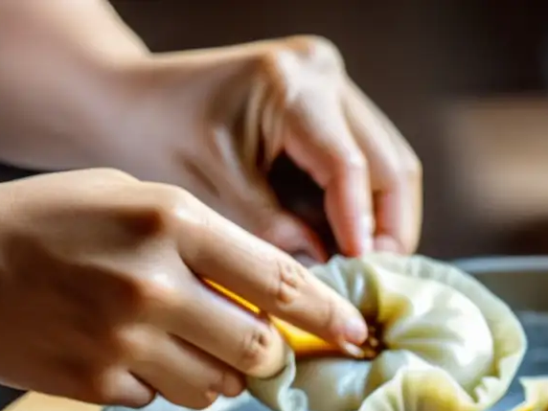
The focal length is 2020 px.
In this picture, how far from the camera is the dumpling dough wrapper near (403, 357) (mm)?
700 millimetres.
